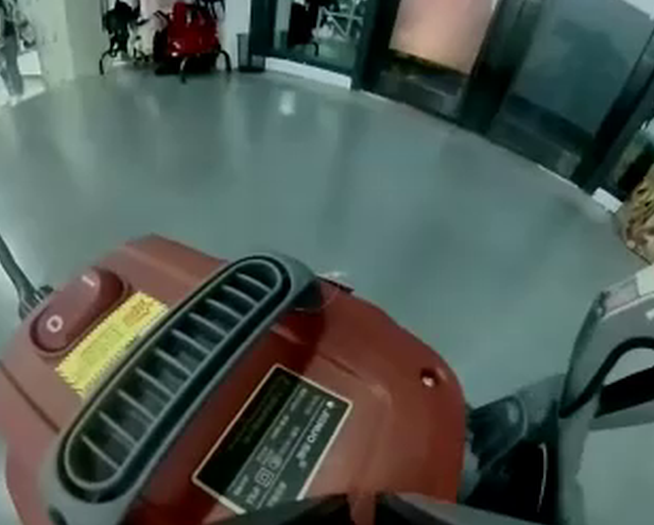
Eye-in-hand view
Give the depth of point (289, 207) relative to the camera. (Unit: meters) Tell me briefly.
In this image, the depth of point (289, 207) is roughly 1.009 m.

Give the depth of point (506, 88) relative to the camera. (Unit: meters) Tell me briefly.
In this image, the depth of point (506, 88) is roughly 1.683 m.

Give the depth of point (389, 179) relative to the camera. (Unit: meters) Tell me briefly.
In this image, the depth of point (389, 179) is roughly 1.241 m.

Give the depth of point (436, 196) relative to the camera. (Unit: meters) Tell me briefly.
In this image, the depth of point (436, 196) is roughly 1.200 m.

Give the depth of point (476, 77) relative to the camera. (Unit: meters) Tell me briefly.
In this image, the depth of point (476, 77) is roughly 1.745 m.

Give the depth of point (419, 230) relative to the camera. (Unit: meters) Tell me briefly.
In this image, the depth of point (419, 230) is roughly 1.012 m.

